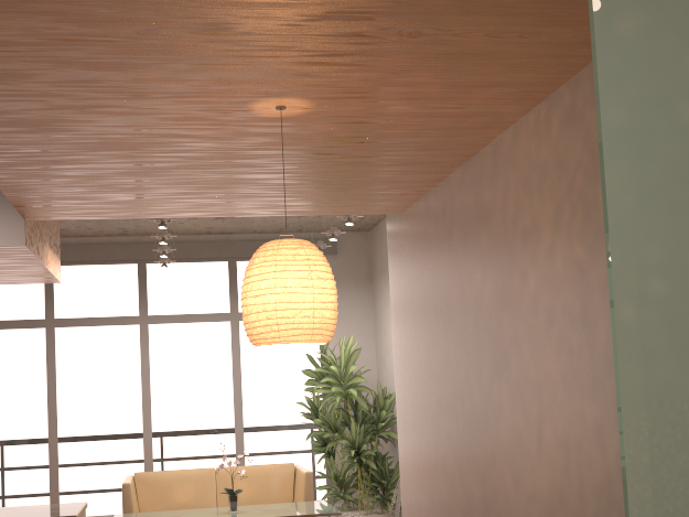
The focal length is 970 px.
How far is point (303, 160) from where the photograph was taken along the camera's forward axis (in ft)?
17.2

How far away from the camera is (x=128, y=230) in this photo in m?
10.7

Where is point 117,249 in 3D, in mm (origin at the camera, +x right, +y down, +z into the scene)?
(-2550, -96, 10917)

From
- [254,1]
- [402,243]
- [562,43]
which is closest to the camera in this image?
[254,1]

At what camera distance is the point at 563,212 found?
4.15 meters

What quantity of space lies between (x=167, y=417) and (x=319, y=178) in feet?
19.3

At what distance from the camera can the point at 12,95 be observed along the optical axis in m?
3.90

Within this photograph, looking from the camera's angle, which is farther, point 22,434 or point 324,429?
point 22,434

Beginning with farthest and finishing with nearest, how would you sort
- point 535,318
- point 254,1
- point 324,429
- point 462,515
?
point 324,429, point 462,515, point 535,318, point 254,1

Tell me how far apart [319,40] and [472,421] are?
271 cm

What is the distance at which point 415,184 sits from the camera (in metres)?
6.01

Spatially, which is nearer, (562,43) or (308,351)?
(562,43)

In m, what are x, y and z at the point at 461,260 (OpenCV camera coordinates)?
(0.67, 0.01, 5.59)

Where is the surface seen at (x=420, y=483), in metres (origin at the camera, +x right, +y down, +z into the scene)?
(0.52, 1.54, 6.60)

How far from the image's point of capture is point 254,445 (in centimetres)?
1092

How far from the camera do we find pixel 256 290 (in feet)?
13.1

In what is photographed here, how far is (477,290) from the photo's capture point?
530 centimetres

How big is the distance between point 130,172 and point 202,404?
5976mm

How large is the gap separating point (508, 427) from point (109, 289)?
697 centimetres

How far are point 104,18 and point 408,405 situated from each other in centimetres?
431

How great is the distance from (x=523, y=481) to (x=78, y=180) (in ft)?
9.48

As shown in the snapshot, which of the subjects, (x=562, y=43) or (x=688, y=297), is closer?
(x=688, y=297)

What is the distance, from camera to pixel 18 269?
24.9 feet
